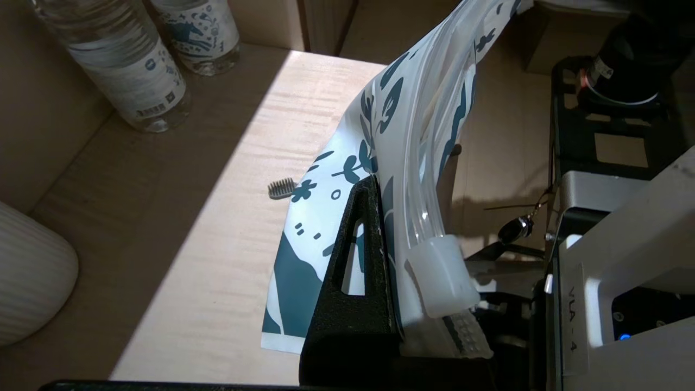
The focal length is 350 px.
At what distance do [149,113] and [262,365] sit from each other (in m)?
0.250

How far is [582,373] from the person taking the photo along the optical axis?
0.309 m

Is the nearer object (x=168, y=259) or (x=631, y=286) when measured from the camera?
(x=168, y=259)

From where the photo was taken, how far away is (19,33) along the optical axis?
280 millimetres

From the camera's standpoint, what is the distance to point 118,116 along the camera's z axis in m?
0.372

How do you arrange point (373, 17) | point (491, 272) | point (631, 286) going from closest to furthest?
point (631, 286) < point (491, 272) < point (373, 17)

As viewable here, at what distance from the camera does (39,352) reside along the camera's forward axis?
0.836 feet

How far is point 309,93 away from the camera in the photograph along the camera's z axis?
38.1 centimetres

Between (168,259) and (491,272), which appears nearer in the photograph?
(168,259)

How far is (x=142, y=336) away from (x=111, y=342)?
23mm

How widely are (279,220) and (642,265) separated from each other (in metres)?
0.298

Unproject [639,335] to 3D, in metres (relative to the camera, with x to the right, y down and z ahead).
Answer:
(0.203, 0.094, 0.245)

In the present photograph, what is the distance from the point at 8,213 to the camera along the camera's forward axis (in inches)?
9.30

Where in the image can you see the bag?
(347, 163)

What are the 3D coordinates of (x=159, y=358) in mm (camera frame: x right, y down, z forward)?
(-135, 113, 250)

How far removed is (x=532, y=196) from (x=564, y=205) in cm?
86.9

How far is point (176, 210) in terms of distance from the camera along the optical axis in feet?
1.024

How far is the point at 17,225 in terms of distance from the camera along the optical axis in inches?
9.27
